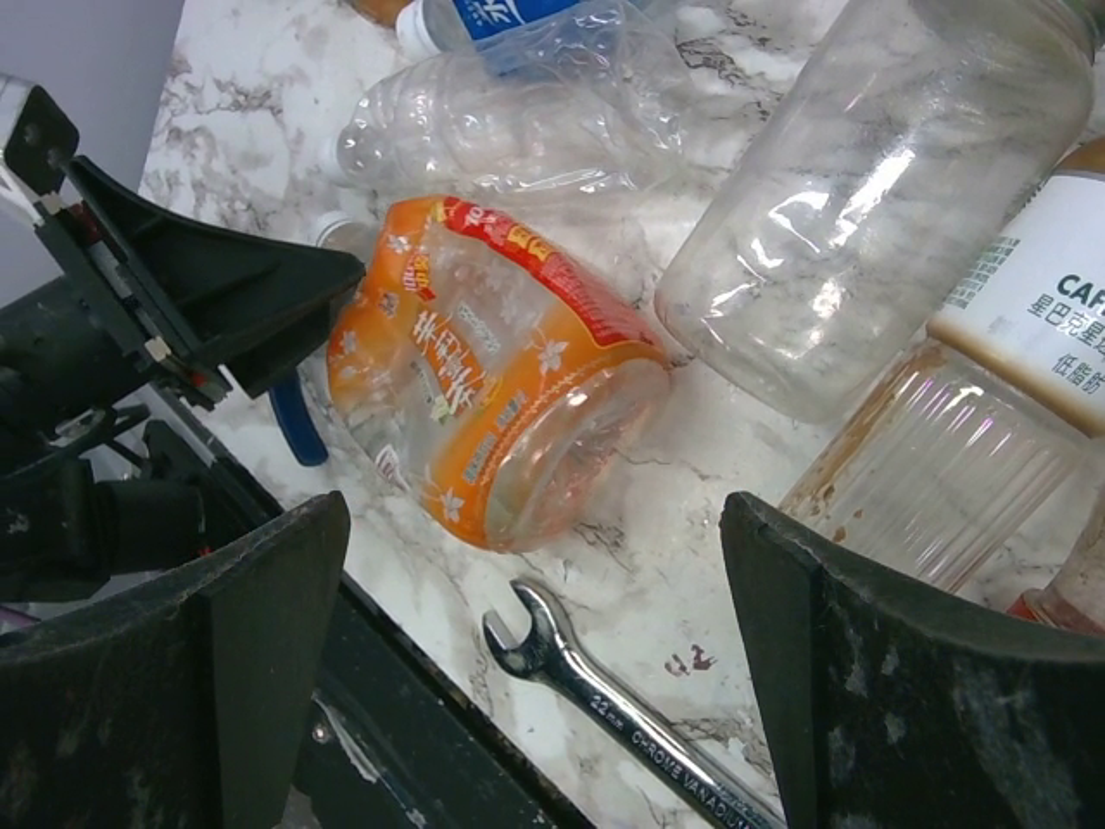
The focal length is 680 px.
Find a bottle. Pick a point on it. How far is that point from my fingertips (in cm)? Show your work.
Where the fingertips would meet: at (531, 508), depth ≈ 14.9 cm
Bottle: at (929, 111), depth ≈ 17.1 cm
Forward = object depth − fingertip depth = 17.1 − 14.9 = 2.2 cm
Right of the fingertips ≈ 10.1 cm
Down from the fingertips ≈ -9.8 cm
Straight-line distance = √(forward² + right² + down²) = √(2.2² + 10.1² + (-9.8)²) = 14.2 cm
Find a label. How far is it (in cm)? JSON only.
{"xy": [1026, 311], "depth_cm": 16.2}
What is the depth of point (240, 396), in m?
0.462
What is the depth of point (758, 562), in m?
0.120
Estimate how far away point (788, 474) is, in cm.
24.6
